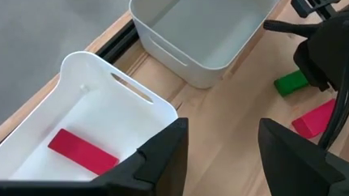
The white bin at 105,113: nearer than 20 inches to the end effector's fingertips? Return a boolean.
True
